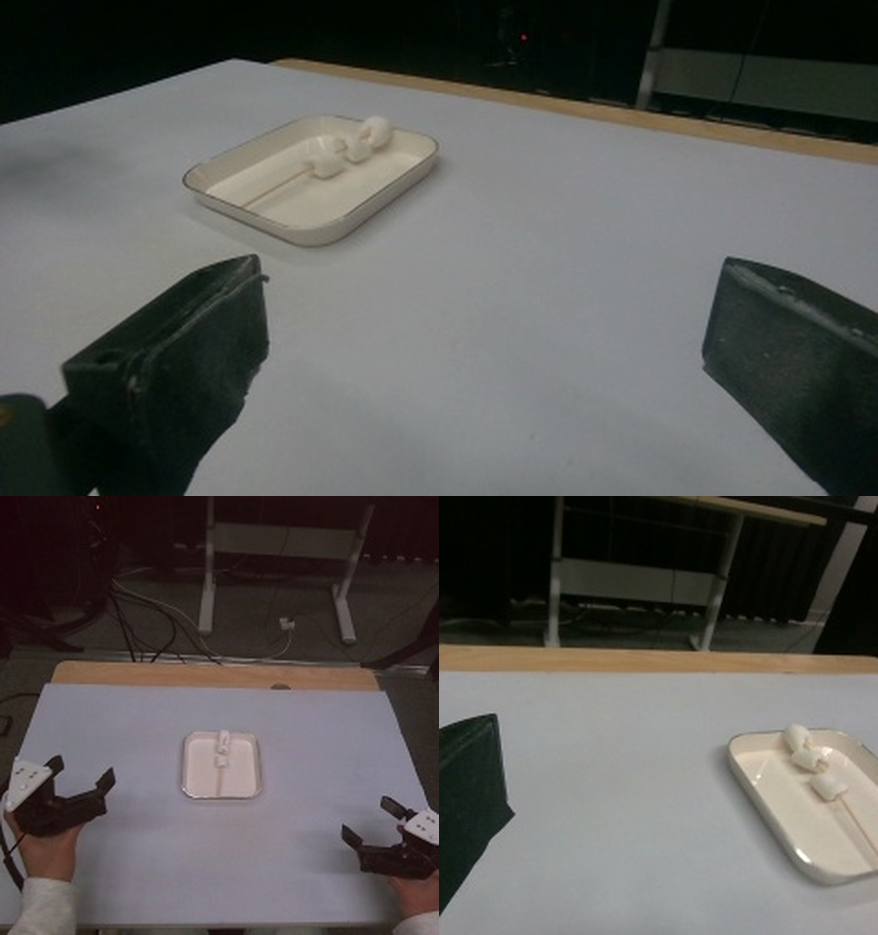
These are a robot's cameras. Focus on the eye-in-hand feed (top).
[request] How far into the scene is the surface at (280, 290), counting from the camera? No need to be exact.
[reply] The surface at (280, 290) sits about 0.25m away.
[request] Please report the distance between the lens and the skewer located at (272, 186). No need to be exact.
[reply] Approximately 0.34m.
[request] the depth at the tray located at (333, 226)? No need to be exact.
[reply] 0.27m, roughly.
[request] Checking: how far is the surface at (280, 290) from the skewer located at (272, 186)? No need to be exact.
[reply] About 0.12m apart.
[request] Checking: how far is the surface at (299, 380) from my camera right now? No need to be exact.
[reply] Its depth is about 0.20m.
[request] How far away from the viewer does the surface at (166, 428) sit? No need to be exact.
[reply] Its depth is about 0.06m.
